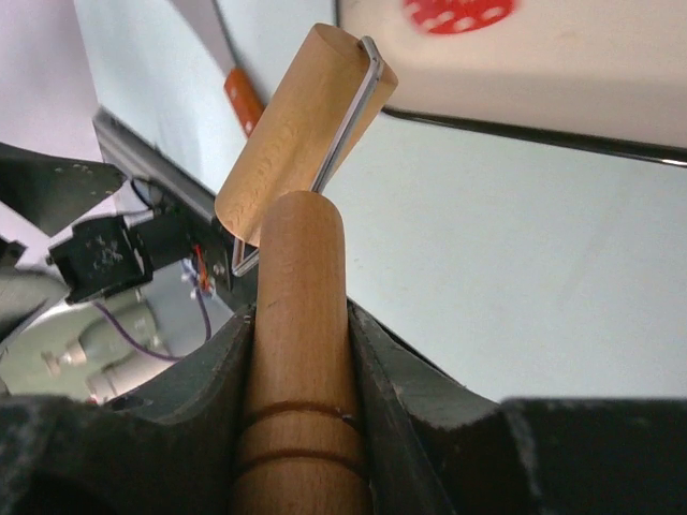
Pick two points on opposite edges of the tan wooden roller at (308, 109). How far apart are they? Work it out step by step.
Physical size ≈ 9.5 cm
Edges: (238, 236), (350, 34)
Size in the image = √((350 - 238)² + (236 - 34)²) = 231 px
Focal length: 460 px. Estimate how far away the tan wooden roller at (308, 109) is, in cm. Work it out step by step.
Distance = focal length × physical size / size in the image = 460 × 9.5 / 231 = 18.9 cm
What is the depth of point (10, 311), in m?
0.21
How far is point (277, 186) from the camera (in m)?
0.19
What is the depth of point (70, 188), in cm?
27.4
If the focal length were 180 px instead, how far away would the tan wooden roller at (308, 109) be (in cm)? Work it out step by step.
Distance = focal length × physical size / size in the image = 180 × 9.5 / 231 = 7.4 cm
